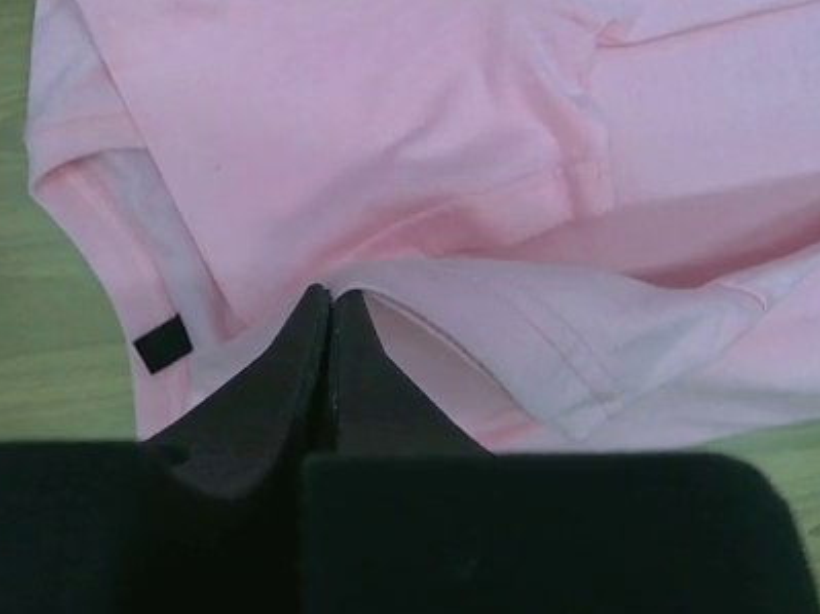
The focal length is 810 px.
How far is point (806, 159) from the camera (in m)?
0.336
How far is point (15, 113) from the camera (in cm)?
32.1
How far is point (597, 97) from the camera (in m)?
0.332
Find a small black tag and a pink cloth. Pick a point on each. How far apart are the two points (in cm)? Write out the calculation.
Small black tag: pixel (167, 343), depth ≈ 32.0 cm
Pink cloth: pixel (646, 128), depth ≈ 33.2 cm
Difference across the image ≈ 21.4 cm
Depth difference = 33.2 - 32.0 = 1.2 cm
Distance = √(difference across the image² + depth difference²) = √(21.4² + 1.2²) = 21.4 cm
